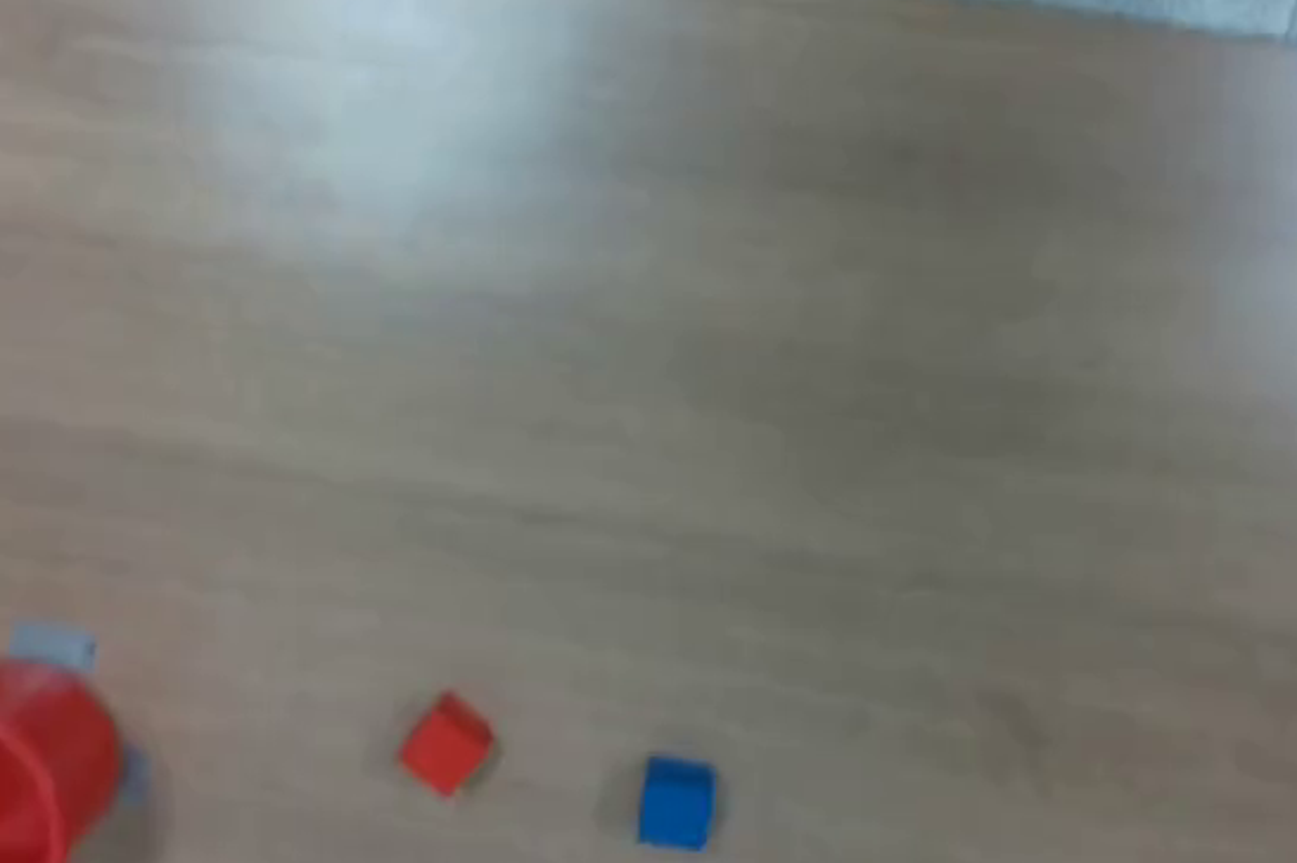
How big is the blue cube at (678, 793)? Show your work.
Physical size ≈ 3.5 cm
Edges: (671, 847), (684, 758)
Apparent size = sqrt((684 - 671)^2 + (847 - 758)^2) = 90 px
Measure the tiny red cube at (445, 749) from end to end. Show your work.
Physical size ≈ 3.1 cm
Edges: (421, 778), (475, 714)
Apparent size = sqrt((475 - 421)^2 + (778 - 714)^2) = 84 px
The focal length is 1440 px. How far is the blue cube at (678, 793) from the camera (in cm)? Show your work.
Depth = focal length * physical size / apparent size = 1440 * 3.5 / 90 = 56.0 cm
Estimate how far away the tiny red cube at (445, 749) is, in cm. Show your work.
Depth = focal length * physical size / apparent size = 1440 * 3.1 / 84 = 53.1 cm
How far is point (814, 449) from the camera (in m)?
0.55
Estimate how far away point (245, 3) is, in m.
0.54
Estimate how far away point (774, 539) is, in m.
0.56
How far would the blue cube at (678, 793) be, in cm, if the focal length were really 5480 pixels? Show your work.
Depth = focal length * physical size / apparent size = 5480 * 3.5 / 90 = 213.1 cm
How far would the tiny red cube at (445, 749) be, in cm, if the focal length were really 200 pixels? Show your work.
Depth = focal length * physical size / apparent size = 200 * 3.1 / 84 = 7.4 cm
